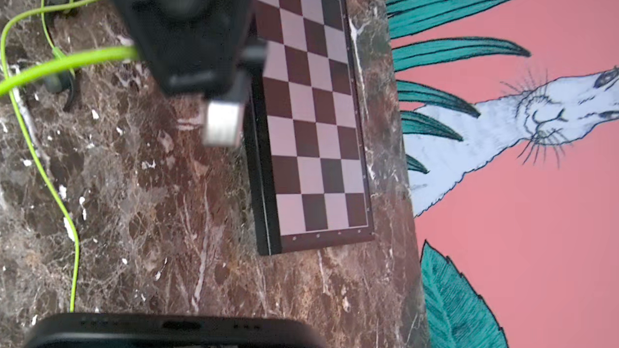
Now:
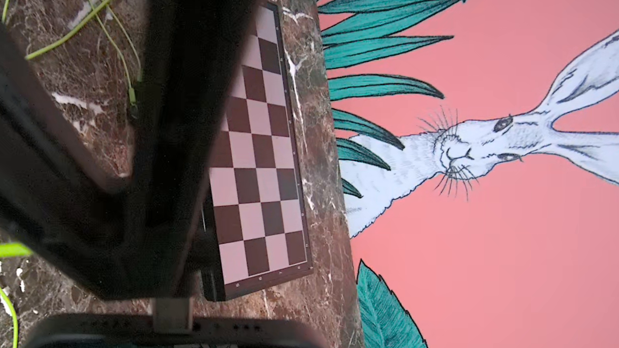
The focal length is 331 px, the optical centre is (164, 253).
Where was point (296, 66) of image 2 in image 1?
[358, 30]
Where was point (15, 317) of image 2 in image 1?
[77, 242]
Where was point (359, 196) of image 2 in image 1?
[425, 171]
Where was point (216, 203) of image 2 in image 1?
[274, 152]
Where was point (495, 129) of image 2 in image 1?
[596, 85]
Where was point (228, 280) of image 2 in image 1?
[284, 232]
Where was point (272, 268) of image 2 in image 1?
[331, 227]
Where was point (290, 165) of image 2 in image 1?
[352, 124]
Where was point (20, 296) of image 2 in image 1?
[82, 223]
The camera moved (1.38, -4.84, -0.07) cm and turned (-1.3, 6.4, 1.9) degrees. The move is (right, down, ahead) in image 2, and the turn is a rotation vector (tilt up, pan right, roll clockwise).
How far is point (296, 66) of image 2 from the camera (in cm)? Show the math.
Match in image 1: (358, 30)
Lens distortion: small, but non-square pixels can throw off triangulation
Depth by eye ≈ 42.9 cm
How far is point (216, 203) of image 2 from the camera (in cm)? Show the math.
Match in image 1: (274, 152)
Lens distortion: small, but non-square pixels can throw off triangulation
Depth by eye ≈ 29.0 cm
